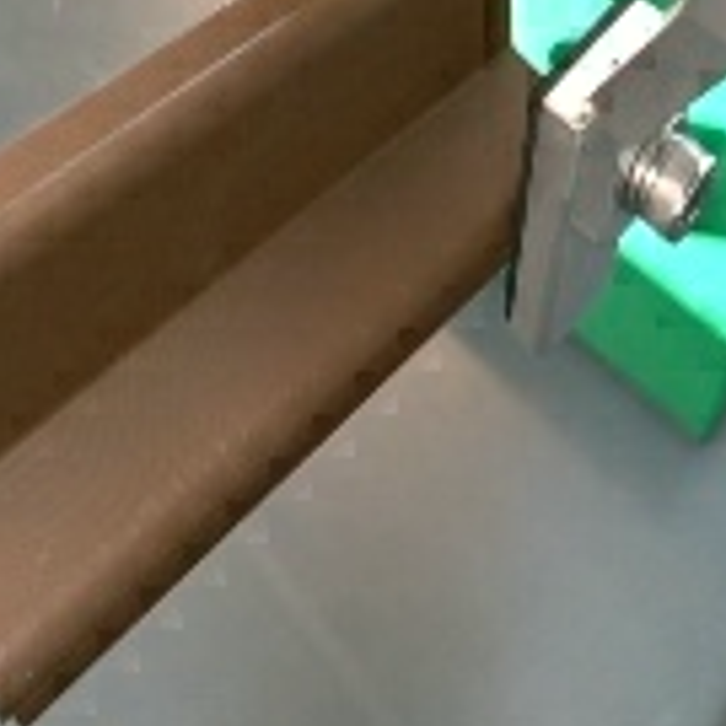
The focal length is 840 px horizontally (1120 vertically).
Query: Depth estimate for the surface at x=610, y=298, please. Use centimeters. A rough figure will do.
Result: 32
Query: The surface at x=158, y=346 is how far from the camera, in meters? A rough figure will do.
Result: 0.18
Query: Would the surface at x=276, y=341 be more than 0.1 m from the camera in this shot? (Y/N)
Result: Y
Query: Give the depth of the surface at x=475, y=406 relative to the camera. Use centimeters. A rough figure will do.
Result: 34
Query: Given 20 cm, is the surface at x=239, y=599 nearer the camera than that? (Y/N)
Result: N
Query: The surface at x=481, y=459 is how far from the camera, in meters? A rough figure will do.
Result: 0.33
